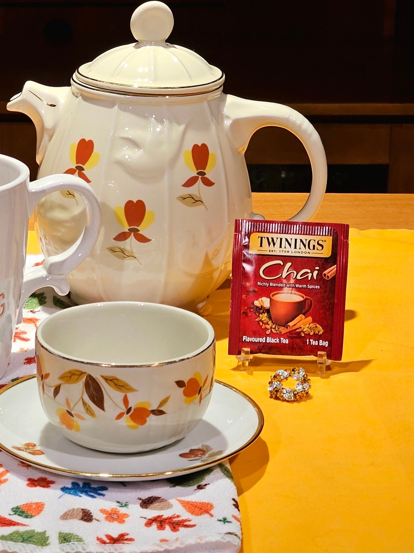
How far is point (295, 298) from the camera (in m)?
0.631
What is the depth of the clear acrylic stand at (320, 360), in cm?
62.7
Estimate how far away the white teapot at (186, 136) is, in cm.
65.9
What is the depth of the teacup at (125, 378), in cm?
46.1
